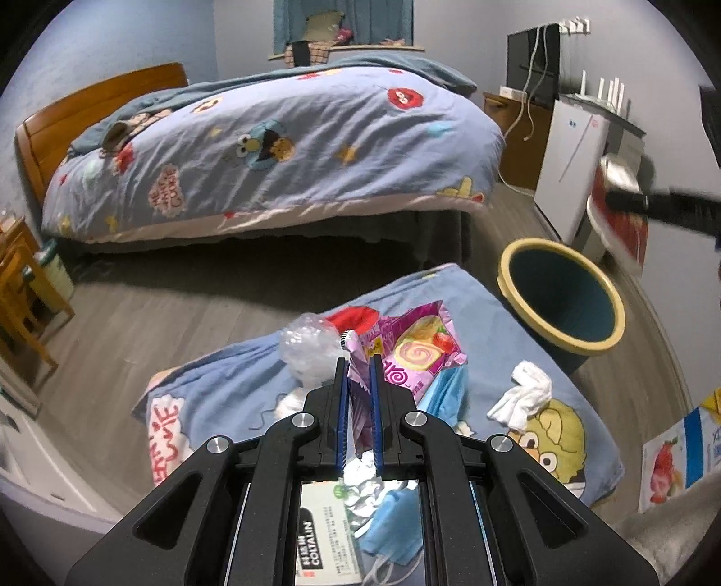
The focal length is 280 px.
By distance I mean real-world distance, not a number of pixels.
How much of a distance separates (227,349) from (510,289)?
399mm

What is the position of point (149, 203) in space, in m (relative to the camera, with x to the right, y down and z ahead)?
(-0.627, -0.281, 0.611)

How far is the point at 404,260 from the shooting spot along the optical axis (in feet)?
2.70

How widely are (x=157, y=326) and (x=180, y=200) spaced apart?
37.3 cm

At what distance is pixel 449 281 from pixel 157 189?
31.24 inches

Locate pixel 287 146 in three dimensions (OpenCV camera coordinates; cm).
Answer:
(-15.8, -32.5, 51.7)

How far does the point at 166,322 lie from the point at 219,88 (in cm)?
81.2

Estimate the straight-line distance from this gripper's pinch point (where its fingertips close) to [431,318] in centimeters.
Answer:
6.3

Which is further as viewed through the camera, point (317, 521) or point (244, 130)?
point (244, 130)

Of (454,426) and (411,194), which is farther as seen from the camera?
(411,194)

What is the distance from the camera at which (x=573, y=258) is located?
1.406 feet

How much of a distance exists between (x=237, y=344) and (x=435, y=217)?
0.46 m

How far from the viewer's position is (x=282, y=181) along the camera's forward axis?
0.55m

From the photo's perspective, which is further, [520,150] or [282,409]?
[520,150]

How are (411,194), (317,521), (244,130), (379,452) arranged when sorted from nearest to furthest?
(379,452) < (317,521) < (411,194) < (244,130)

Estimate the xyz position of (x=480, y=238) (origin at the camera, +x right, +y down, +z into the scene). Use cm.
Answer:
(42.8, -21.4, 91.5)

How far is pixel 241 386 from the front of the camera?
0.958 ft

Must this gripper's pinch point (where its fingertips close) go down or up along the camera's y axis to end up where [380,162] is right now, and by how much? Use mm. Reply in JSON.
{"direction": "up", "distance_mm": 285}

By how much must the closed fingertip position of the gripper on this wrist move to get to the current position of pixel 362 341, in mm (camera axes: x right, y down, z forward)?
(1, -14, 3)

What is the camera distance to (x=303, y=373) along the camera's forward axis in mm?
263

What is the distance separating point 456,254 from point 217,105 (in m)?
0.74

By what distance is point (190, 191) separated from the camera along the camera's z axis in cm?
58.4

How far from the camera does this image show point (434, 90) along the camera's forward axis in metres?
0.48

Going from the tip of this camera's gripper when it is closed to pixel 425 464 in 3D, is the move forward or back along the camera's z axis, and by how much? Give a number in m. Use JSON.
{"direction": "back", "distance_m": 0.072}

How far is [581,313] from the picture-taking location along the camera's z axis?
43.8cm

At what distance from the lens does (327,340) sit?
0.28 meters

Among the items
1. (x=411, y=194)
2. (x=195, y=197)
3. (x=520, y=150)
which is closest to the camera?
(x=411, y=194)
